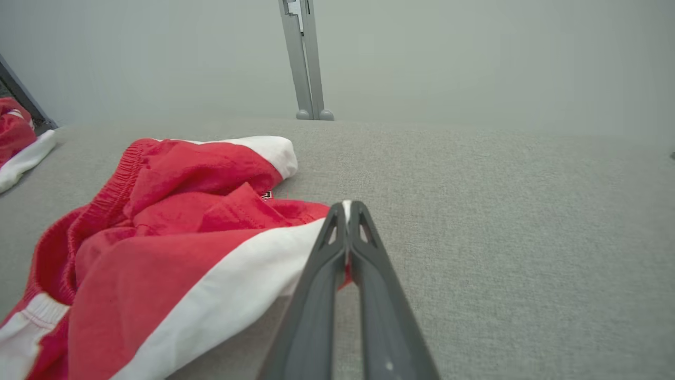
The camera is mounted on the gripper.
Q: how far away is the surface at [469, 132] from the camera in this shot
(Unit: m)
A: 0.341 m
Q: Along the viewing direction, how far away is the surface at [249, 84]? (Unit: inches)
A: 27.5 in
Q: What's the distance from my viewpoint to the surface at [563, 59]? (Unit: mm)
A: 527 mm
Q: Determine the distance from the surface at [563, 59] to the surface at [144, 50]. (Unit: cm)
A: 102.2 cm
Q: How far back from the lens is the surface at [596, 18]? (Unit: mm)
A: 471 mm
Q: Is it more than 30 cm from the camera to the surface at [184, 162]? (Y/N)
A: N
